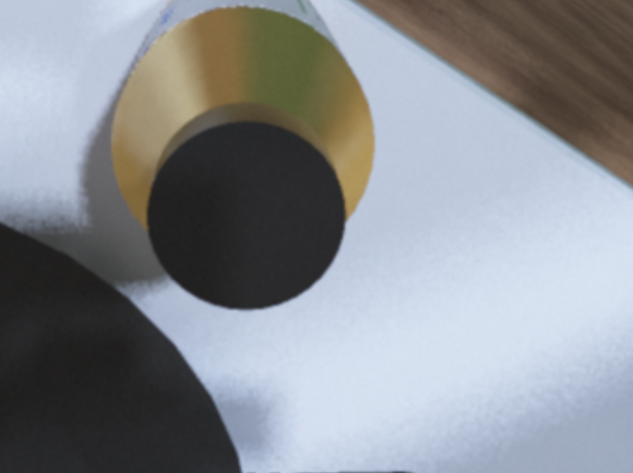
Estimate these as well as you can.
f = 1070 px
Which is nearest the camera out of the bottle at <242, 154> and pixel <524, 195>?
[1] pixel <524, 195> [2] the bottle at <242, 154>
[2]

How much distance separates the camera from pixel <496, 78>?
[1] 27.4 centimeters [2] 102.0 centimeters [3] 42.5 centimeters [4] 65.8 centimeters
[2]

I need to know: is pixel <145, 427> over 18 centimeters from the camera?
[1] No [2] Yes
[2]

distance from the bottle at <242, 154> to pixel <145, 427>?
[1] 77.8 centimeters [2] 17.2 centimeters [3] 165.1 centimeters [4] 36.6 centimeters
[2]

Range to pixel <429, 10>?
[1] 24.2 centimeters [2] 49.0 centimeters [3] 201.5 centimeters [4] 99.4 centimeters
[4]

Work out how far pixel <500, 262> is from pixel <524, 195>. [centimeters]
2.1 centimeters

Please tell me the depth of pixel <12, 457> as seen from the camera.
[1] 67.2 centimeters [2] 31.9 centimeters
[2]

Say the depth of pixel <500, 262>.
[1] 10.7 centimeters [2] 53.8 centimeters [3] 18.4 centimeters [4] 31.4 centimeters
[4]

